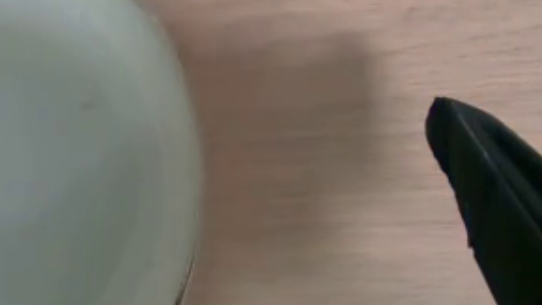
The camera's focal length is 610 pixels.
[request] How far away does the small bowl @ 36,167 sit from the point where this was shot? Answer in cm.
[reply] 14.5
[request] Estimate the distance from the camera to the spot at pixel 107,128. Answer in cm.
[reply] 14.6
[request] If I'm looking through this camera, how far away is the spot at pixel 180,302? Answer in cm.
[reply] 14.4
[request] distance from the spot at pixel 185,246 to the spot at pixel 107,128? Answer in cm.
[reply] 3.4
